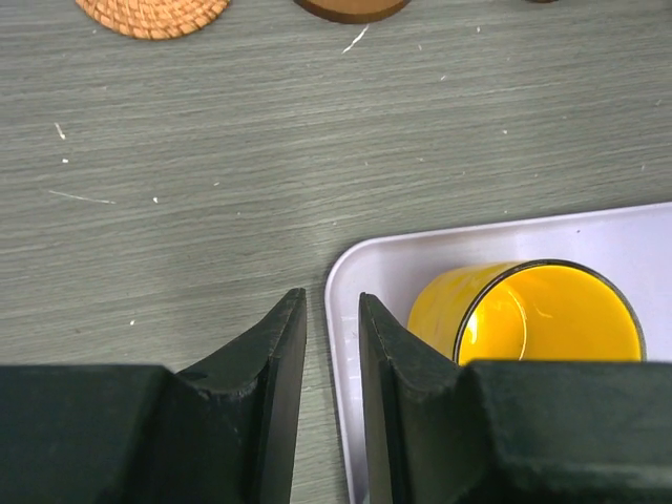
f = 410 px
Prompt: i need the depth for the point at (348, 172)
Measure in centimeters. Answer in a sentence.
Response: The range from the camera to the point at (348, 172) is 25.5 cm.

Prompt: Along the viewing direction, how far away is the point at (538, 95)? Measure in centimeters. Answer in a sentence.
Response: Judging by eye, the point at (538, 95) is 27.3 cm from the camera.

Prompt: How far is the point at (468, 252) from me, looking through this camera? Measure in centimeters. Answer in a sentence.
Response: From where the picture was taken, the point at (468, 252) is about 25.9 cm away.

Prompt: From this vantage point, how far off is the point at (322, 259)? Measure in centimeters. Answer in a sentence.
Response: The point at (322, 259) lies at roughly 25.1 cm from the camera.

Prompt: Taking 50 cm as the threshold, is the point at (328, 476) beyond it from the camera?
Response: no

